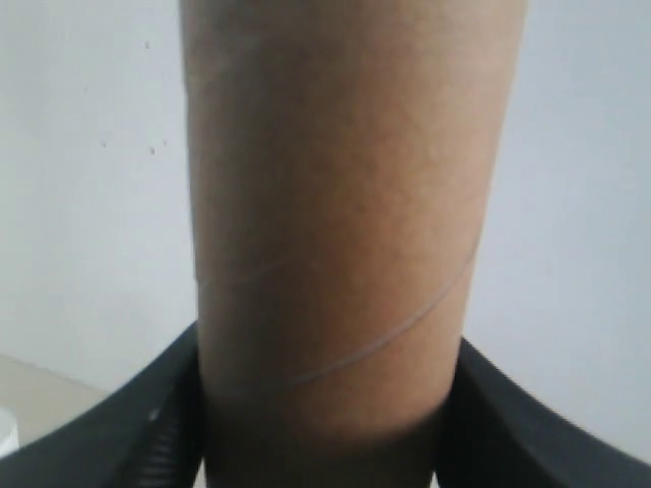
Which is the far one, pixel (90, 150) or the tube located at (345, 183)?
pixel (90, 150)

Which is the far one, pixel (59, 375) or pixel (604, 397)?
pixel (59, 375)

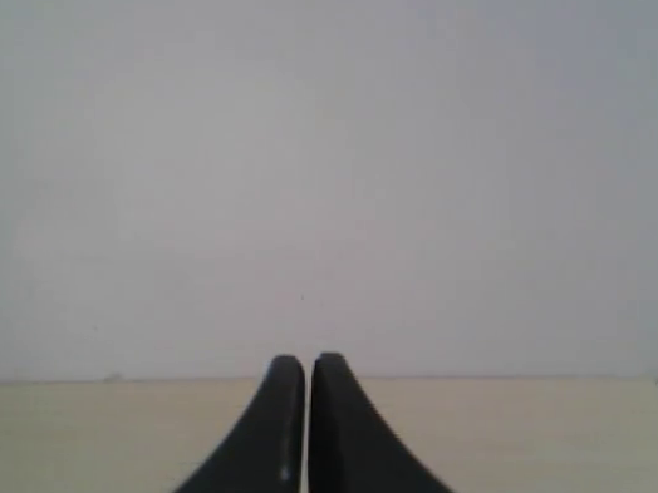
Which is the far one, pixel (374, 486) or pixel (440, 64)?
pixel (440, 64)

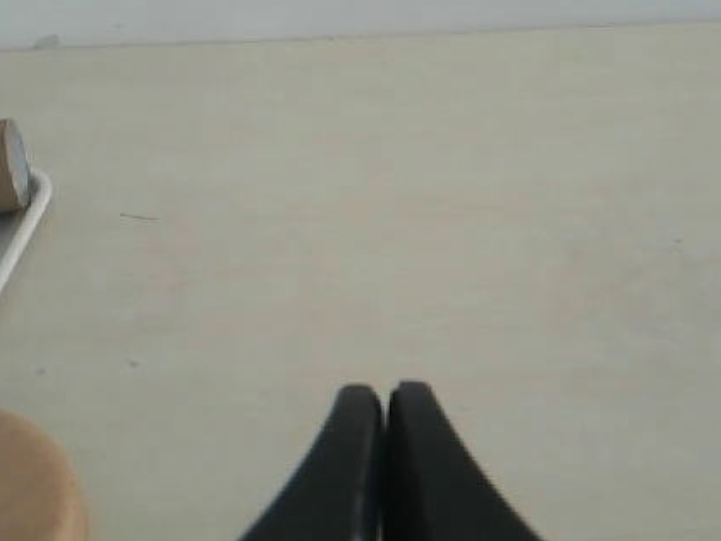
Which is the far one, pixel (385, 510) or pixel (622, 291)?
pixel (622, 291)

